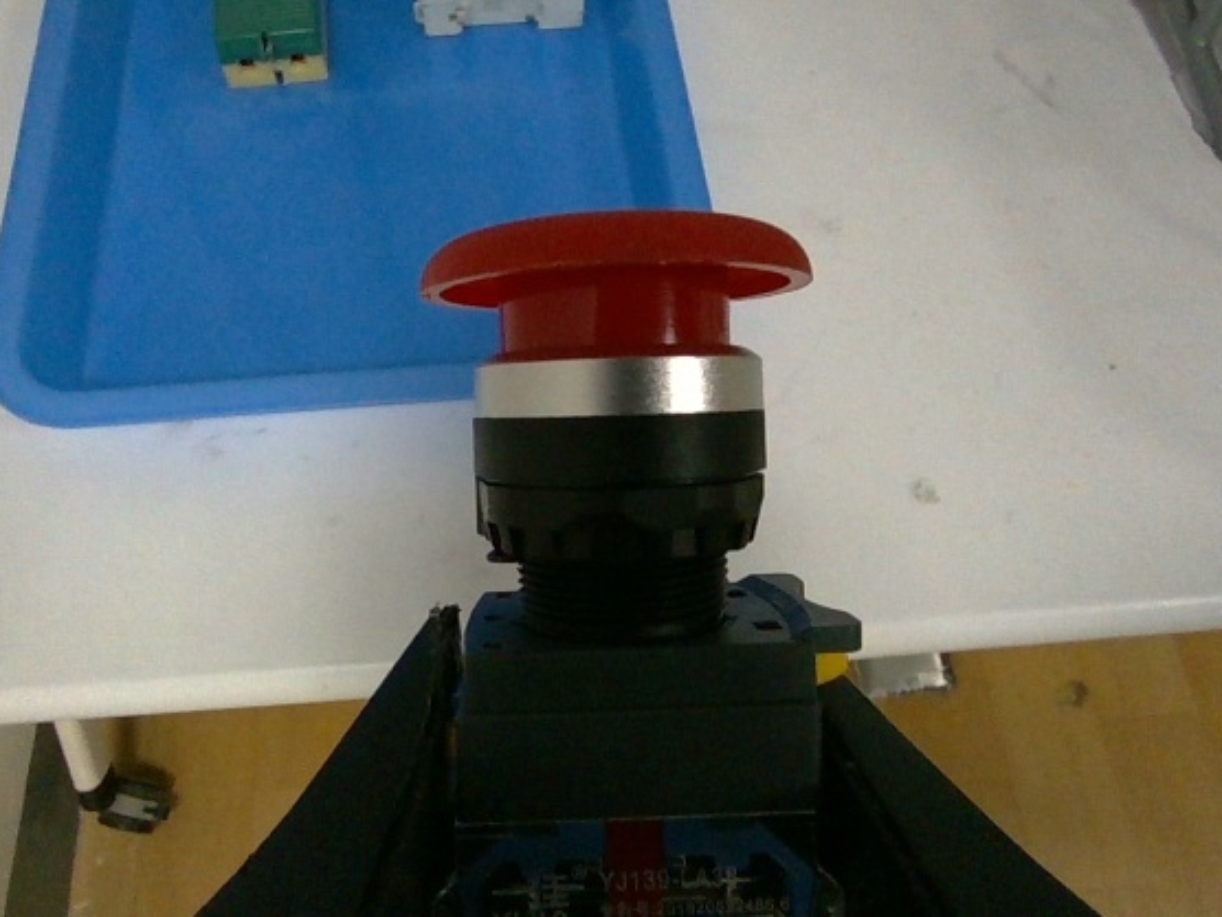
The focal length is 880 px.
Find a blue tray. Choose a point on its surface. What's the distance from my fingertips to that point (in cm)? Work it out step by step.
Where the fingertips would meet: at (603, 622), depth ≈ 10.2 cm
Blue tray: at (212, 253), depth ≈ 35.5 cm
Forward = object depth - fingertip depth = 35.5 - 10.2 = 25.3 cm
Right of the fingertips ≈ -13.7 cm
Down from the fingertips ≈ -9.6 cm
Straight-line distance = √(forward² + right² + down²) = √(25.3² + (-13.7)² + (-9.6)²) = 30.3 cm
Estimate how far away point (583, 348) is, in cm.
8.0
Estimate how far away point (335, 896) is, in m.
0.06
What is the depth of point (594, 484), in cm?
7.8
